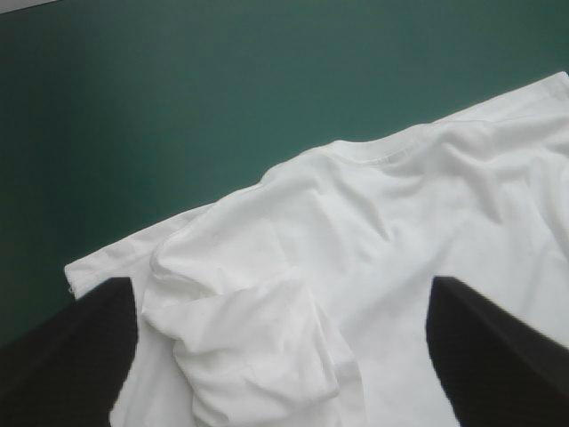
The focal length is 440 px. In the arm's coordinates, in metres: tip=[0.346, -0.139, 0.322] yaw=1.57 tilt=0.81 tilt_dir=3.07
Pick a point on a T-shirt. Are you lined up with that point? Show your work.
T-shirt: pixel (344, 233)
Where the gripper would land if it went straight down: (265, 369)
Gap right in the image ≈ 0.071 m
Gap up in the image ≈ 0.109 m
Image right, in the arm's axes = (cos(yaw), sin(yaw)) = (cos(1.57), sin(1.57)) = (0.001, 1.000)
Image up, in the arm's axes = (-sin(yaw), cos(yaw)) = (-1.000, 0.001)
Move = gap right · image right + gap up · image up = 0.071 · (0.001, 1.000) + 0.109 · (-1.000, 0.001) = (-0.109, 0.071) m
New position = tip + move = (0.346, -0.139) + (-0.109, 0.071) = (0.237, -0.068) m
Distance to move = √((-0.109)² + 0.071²) = 0.130 m
Lined up (within 0.02 m)? 0.130 ≥ 0.02, so no
